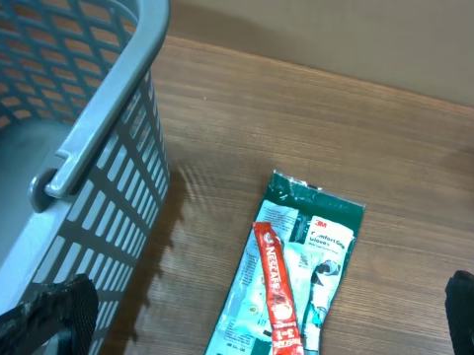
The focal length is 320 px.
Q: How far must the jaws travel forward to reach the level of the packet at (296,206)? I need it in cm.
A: 30.6 centimeters in the pointing direction.
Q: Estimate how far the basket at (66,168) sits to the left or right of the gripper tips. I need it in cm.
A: It's 10.0 centimeters left.
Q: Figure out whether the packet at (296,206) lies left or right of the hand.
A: My answer: right.
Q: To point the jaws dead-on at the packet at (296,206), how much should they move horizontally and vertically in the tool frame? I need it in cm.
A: It's 2.3 centimeters right and 15.5 centimeters down in the gripper's frame.
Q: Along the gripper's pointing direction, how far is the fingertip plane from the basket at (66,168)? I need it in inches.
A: 2.6 inches ahead.
